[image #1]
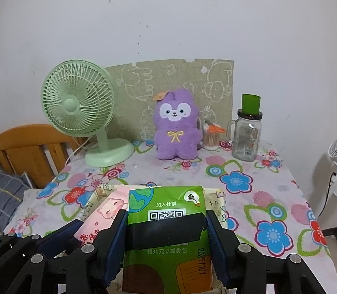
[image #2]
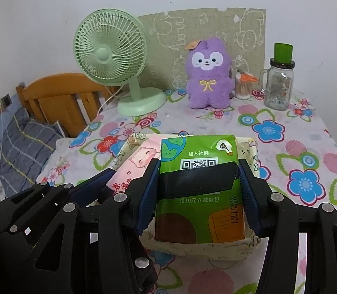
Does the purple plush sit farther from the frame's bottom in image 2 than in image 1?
yes

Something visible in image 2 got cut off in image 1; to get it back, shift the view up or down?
down

